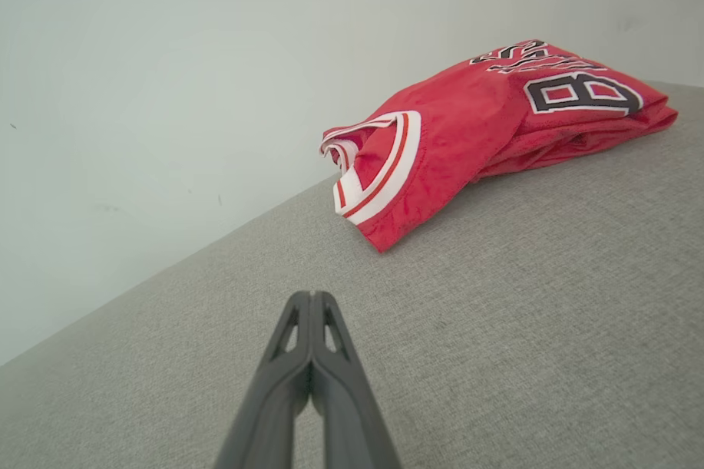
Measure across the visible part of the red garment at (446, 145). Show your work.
Physical size: about 19.5 cm
Edge pixels: (333, 195), (616, 72)
Apparent size = sqrt((616 - 333)^2 + (195 - 72)^2) = 309 px
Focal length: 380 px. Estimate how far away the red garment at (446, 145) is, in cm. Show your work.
Distance = focal length * physical size / apparent size = 380 * 19.5 / 309 = 24.0 cm
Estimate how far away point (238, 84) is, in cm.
54.1
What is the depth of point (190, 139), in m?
0.568
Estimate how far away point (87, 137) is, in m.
0.543
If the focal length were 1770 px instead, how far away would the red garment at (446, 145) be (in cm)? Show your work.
Distance = focal length * physical size / apparent size = 1770 * 19.5 / 309 = 111.7 cm
